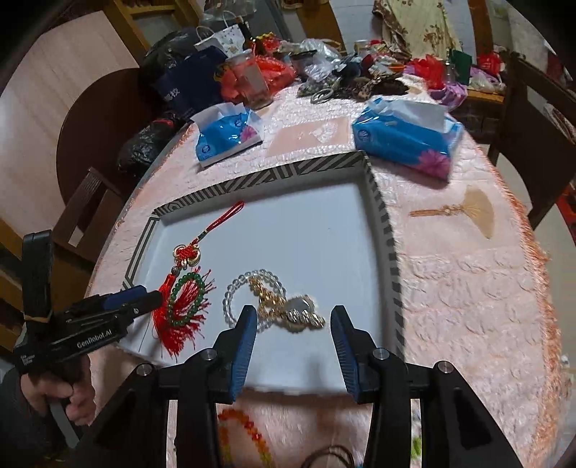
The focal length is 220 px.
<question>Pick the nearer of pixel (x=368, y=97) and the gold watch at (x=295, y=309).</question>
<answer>The gold watch at (x=295, y=309)</answer>
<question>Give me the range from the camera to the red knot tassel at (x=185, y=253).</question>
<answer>26.6 centimetres</answer>
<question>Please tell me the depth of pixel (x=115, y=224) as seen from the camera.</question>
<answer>47.6 centimetres</answer>
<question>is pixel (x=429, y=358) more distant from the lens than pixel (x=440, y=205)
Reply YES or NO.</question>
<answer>NO</answer>
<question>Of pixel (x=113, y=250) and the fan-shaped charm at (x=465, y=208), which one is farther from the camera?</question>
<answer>Pixel (x=113, y=250)</answer>
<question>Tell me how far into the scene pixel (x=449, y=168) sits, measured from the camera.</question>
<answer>18.3 centimetres</answer>
